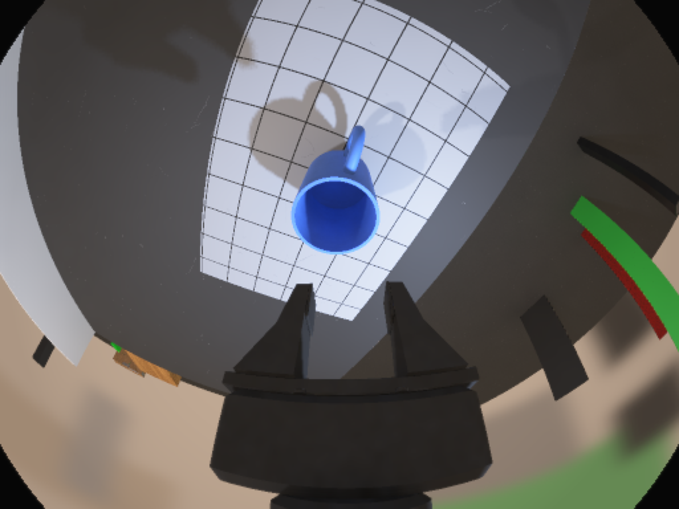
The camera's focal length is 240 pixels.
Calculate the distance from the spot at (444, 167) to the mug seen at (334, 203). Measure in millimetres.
Approximately 136 millimetres.
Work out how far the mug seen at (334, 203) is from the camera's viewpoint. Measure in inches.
Approximately 11.0 inches.
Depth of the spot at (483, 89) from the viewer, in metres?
Approximately 0.185 metres.
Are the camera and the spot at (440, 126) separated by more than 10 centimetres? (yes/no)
Yes.
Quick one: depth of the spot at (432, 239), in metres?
Approximately 0.311 metres.
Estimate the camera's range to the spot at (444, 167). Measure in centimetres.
Approximately 24.8 centimetres.
